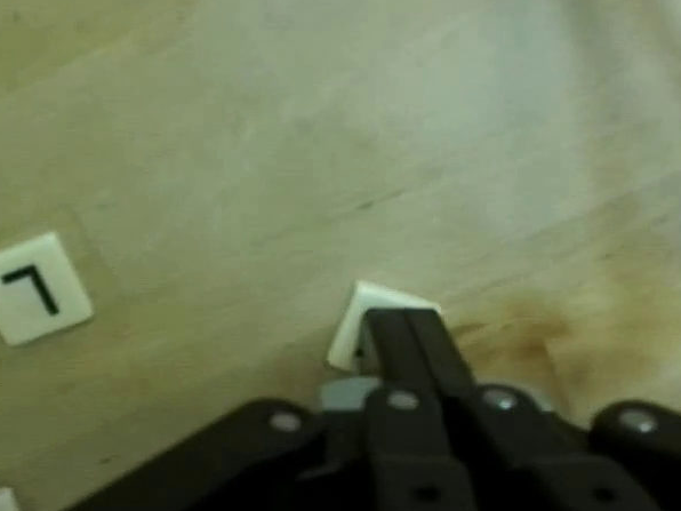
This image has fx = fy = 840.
the white letter tile at [360, 311] vs the point at [227, 470] nearer camera:
The point at [227, 470].
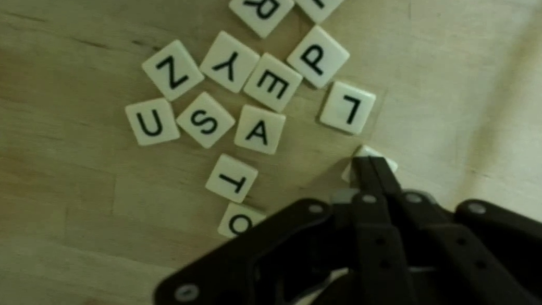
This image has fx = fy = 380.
the point at [102, 260] vs the cream letter tile at [367, 151] nearer camera:
The cream letter tile at [367, 151].
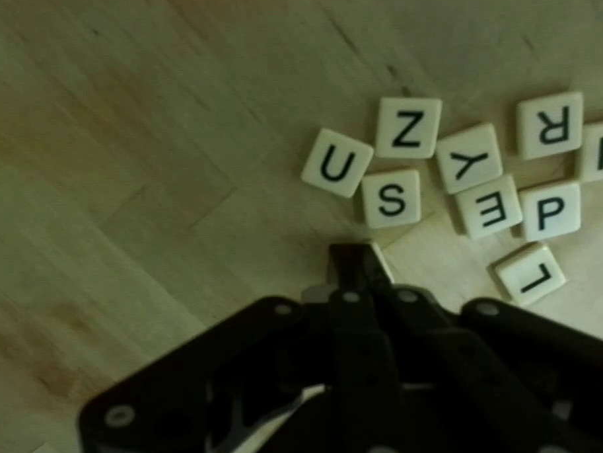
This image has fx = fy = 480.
the point at [155, 354] vs the point at [141, 92] nearer camera:
The point at [141, 92].
